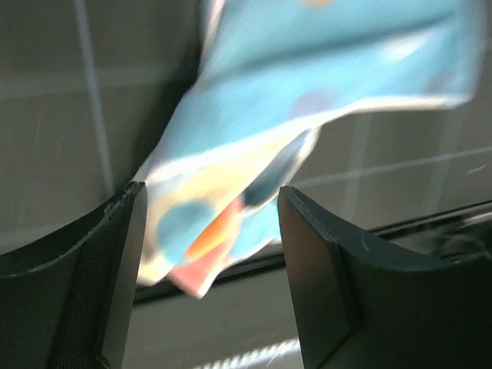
How far do the arm's fingertips sit from the cloth at (334, 20)?
A: 46 millimeters
B: 325 millimeters
C: 169 millimeters
D: 88 millimeters
C
